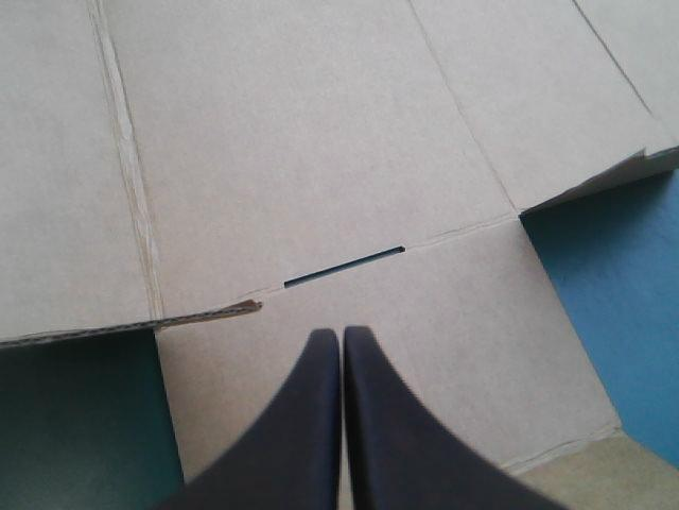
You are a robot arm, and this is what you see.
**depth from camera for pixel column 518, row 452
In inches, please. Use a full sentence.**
The range from the camera to pixel column 518, row 452 is 8.4 in.

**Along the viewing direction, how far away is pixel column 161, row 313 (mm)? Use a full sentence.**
Pixel column 161, row 313 is at a depth of 223 mm.

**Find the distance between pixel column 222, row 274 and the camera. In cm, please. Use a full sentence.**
The z-distance from the camera to pixel column 222, row 274 is 23.3 cm.

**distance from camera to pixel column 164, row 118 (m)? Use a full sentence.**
The camera sees pixel column 164, row 118 at a depth of 0.260 m.

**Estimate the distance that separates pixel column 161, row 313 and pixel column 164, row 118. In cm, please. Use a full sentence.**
distance from pixel column 161, row 313 to pixel column 164, row 118 is roughly 9.8 cm

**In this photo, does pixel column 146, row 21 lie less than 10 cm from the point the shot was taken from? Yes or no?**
no

